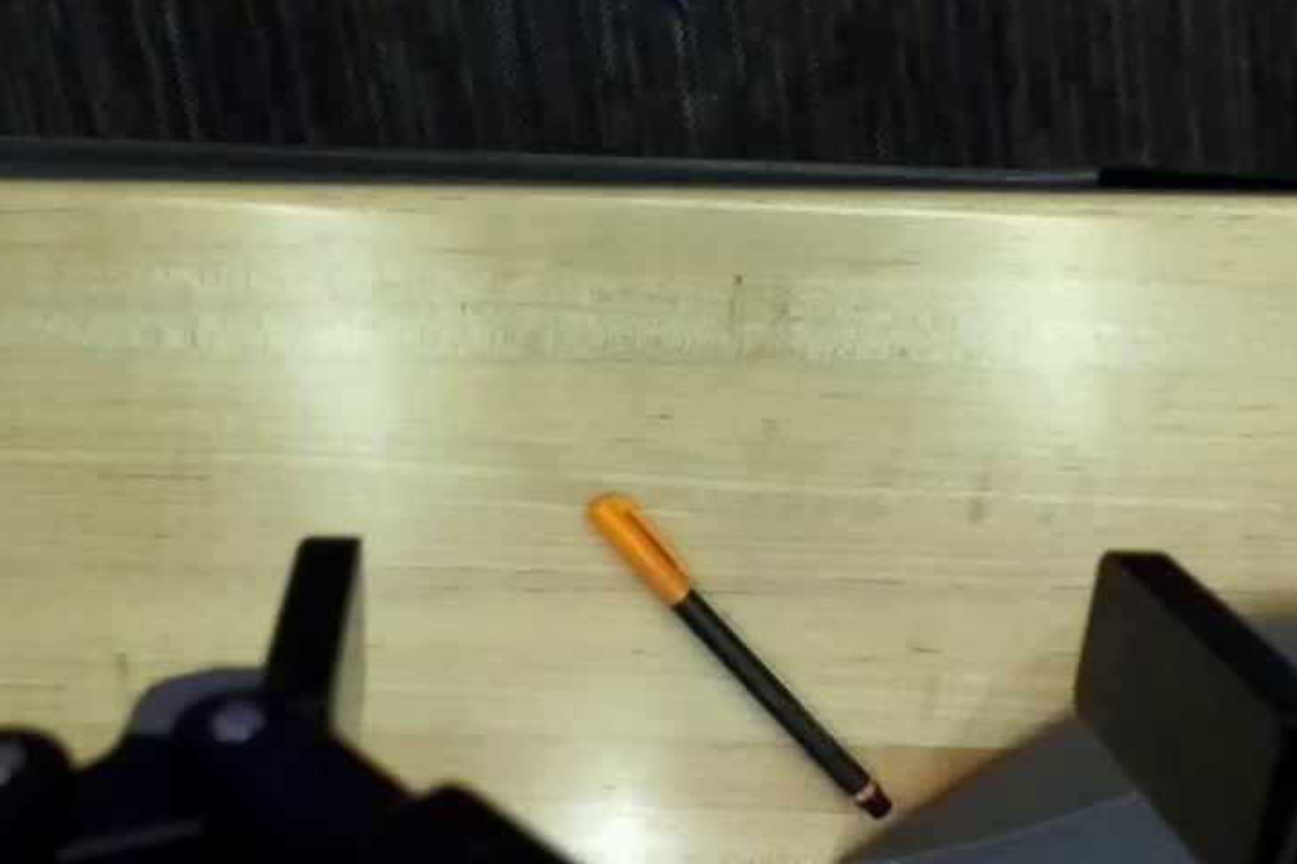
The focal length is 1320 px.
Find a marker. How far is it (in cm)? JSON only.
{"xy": [744, 664], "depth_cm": 43.4}
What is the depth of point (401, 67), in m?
1.231
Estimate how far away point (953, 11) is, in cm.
120.2
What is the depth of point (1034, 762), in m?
0.439
